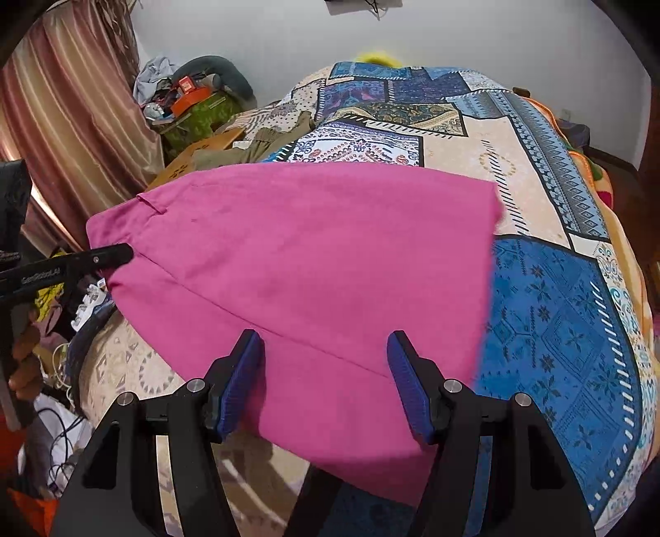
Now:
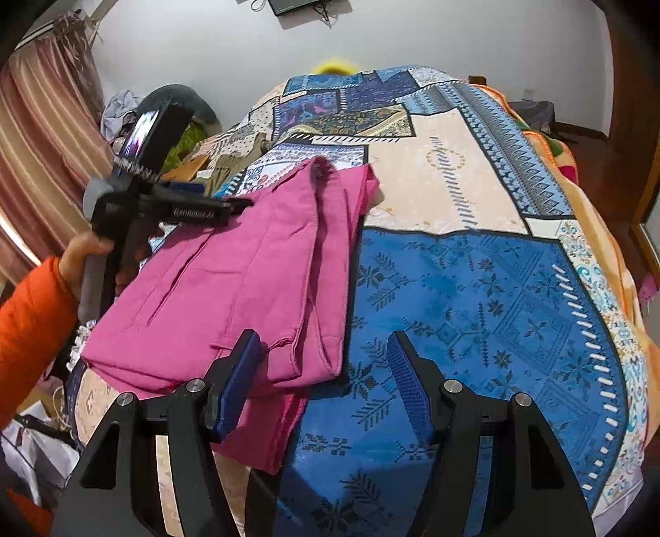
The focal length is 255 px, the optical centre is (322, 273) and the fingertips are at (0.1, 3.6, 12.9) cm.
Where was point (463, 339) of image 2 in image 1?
[516, 339]
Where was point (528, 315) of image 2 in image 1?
[569, 325]
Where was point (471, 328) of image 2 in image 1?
[523, 329]
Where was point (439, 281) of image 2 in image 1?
[496, 279]
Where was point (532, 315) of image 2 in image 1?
[572, 326]
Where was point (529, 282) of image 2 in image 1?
[570, 294]
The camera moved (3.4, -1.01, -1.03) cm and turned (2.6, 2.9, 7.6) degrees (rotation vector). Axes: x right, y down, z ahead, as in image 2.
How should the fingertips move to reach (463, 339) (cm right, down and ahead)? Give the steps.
Same point in image 1: (516, 339)
Lens distortion: too large to triangulate
Depth ≈ 13.9 cm
Right of the camera ≈ 8.9 cm
Down from the camera ≈ 4.2 cm
Offset = (right, down, depth) - fingertips = (8.9, 4.2, 13.9) - (0.1, 3.6, 12.9) = (8.8, 0.6, 1.0) cm
Between the fingers? no
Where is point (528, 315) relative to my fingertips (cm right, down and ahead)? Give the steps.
Same point in image 1: (569, 325)
Lens distortion: too large to triangulate
Depth ≈ 13.6 cm
Right of the camera ≈ 14.8 cm
Down from the camera ≈ 3.0 cm
Offset = (right, down, depth) - fingertips = (14.8, 3.0, 13.6) - (0.1, 3.6, 12.9) = (14.7, -0.6, 0.7) cm
Between the fingers? no
